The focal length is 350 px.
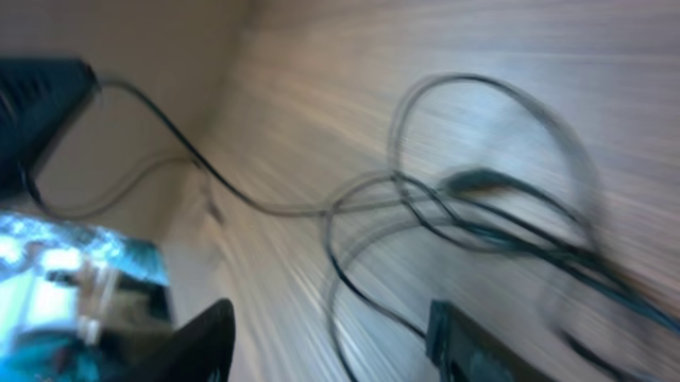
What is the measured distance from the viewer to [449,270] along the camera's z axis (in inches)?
8.72

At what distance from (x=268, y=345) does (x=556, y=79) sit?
344 millimetres

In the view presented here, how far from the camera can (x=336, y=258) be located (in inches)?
12.20

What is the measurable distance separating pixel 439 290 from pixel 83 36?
0.714m

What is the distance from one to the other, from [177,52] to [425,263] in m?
0.650

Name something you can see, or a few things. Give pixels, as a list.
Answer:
- cable strand [364,297]

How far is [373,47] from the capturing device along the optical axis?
340 mm

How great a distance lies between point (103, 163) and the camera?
68.5 centimetres

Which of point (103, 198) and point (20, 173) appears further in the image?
point (103, 198)

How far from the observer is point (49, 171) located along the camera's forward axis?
2.137 feet

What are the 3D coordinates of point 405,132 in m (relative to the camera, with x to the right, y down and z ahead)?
(0.056, -0.047, 0.281)

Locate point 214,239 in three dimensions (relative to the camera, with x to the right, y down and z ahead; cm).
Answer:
(-19.4, 7.8, 54.7)

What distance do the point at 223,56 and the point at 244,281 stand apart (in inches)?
19.27

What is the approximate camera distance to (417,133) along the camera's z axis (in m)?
0.270

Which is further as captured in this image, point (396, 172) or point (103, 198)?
point (103, 198)

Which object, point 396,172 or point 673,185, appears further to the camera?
point 396,172

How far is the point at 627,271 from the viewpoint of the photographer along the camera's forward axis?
0.507ft

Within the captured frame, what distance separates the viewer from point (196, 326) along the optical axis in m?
0.074
